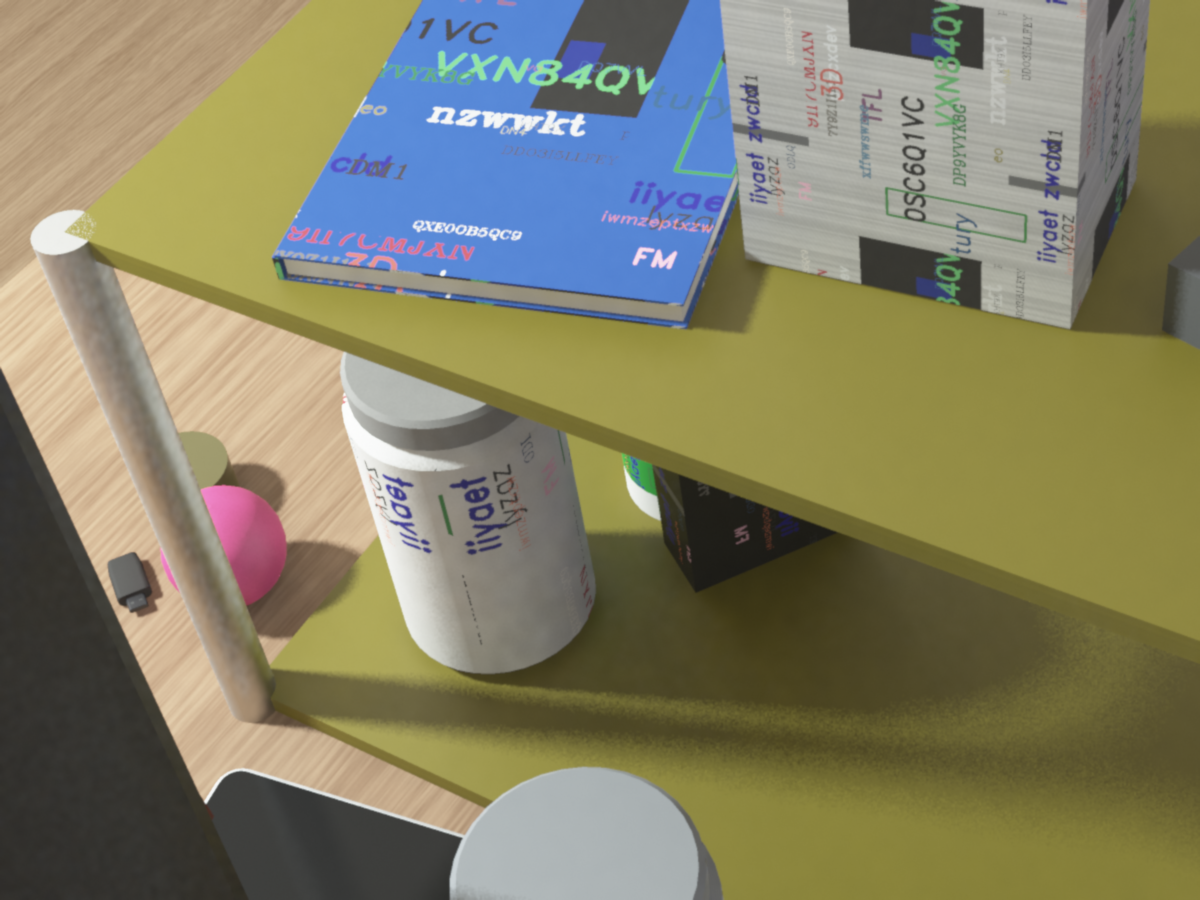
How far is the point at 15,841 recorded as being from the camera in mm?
458

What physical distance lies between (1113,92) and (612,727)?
1.116 ft

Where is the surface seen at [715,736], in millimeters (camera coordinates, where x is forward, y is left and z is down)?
(787, -43, 107)

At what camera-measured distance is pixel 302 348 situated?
0.974 meters

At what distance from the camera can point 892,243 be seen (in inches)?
22.80

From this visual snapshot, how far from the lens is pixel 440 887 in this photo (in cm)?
75.8

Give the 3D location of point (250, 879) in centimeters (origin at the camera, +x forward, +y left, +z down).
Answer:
(77.0, 12.7, 15.7)

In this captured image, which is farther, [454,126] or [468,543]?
[468,543]

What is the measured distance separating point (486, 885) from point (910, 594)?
28.1cm

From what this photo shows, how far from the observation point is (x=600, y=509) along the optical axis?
0.871 metres

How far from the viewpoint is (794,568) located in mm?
837

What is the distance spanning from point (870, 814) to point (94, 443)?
399 millimetres

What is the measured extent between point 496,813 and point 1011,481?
0.594ft

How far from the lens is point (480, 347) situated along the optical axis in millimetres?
599

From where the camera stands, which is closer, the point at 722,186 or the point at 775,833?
the point at 722,186

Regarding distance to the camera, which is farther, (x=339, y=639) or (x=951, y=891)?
(x=339, y=639)

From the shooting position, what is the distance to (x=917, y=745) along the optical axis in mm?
773
